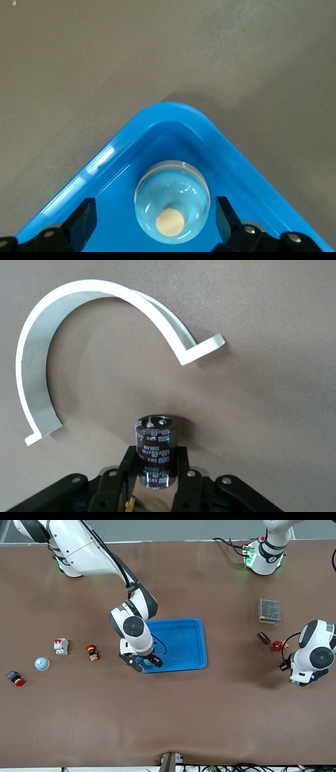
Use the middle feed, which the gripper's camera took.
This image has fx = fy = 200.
Q1. will need to grip the electrolytic capacitor at [156, 450], how wide is it
Report lengths in inches. Spell it out.
A1. One inch

Q2. Can you estimate how long the electrolytic capacitor at [156, 450] is, in inches? Spell it out.
A2. Two inches

Q3. Estimate the distance from the camera to the electrolytic capacitor at [156, 450]. Report lengths in inches. Spell it out.
A3. Five inches

